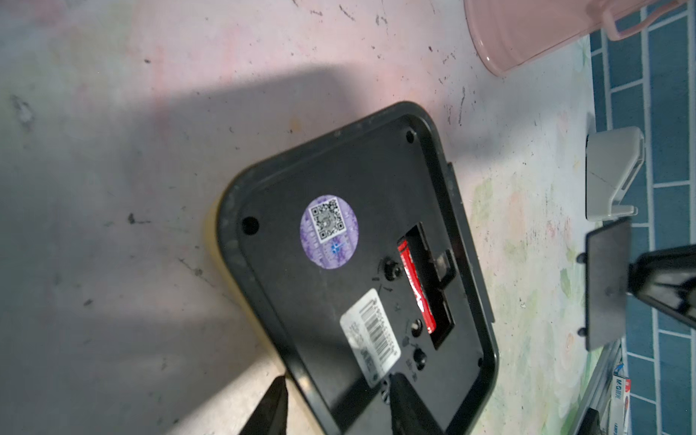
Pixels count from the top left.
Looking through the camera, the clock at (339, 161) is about 3.7 inches away.
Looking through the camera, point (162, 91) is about 3.4 inches away.
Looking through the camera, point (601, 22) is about 6.7 inches away.
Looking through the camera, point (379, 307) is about 3.9 inches away.
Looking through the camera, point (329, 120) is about 4.9 inches away.
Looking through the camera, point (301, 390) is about 2.9 inches away.
